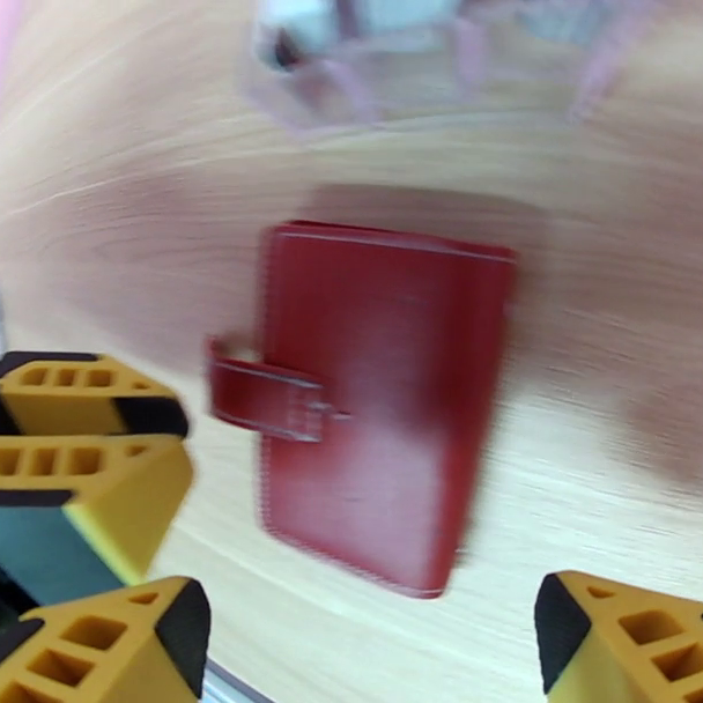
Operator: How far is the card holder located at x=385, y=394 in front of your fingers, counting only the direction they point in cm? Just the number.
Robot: 5.5
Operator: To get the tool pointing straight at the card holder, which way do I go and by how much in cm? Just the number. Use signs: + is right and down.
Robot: 0.3, -1.7
